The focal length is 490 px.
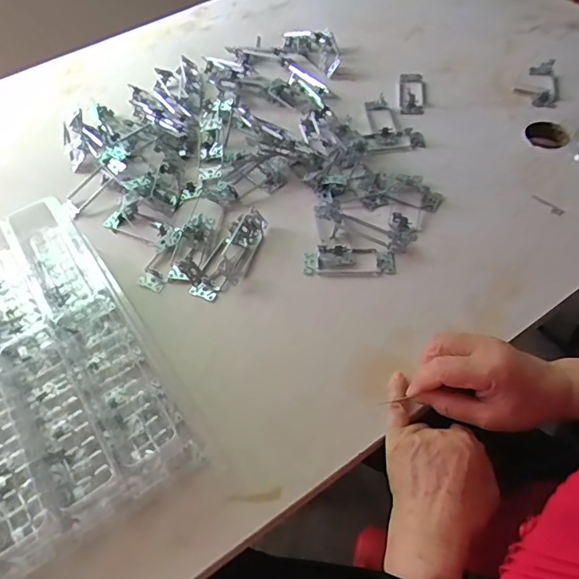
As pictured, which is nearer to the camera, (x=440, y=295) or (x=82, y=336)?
(x=82, y=336)

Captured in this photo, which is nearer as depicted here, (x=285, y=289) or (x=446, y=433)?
(x=446, y=433)

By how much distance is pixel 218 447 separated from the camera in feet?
1.510

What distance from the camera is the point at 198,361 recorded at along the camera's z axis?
0.522m

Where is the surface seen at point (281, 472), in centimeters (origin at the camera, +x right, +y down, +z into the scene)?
(-0.7, 16.7, 44.8)

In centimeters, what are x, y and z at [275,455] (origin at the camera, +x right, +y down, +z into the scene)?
(-1.3, 15.7, 46.3)

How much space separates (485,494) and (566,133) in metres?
0.495

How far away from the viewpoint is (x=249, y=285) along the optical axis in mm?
569

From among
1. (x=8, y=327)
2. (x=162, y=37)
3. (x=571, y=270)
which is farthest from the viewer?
(x=162, y=37)

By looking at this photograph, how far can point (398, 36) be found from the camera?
2.735 feet

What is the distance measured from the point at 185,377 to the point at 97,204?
0.299m

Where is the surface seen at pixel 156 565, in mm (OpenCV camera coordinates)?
(-111, 230, 409)

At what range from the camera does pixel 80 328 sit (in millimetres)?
481

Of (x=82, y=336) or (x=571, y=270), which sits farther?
(x=571, y=270)

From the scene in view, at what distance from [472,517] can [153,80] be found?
75.0 centimetres

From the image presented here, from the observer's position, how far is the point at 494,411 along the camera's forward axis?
1.365 feet

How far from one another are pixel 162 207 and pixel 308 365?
285mm

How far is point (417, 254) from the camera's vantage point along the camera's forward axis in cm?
56.7

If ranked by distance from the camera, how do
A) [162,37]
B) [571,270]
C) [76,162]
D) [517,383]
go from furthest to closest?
[162,37] → [76,162] → [571,270] → [517,383]

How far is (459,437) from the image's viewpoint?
416mm

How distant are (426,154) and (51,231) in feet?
1.584

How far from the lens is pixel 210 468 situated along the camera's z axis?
44.3 cm

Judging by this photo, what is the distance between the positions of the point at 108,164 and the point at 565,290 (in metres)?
0.590
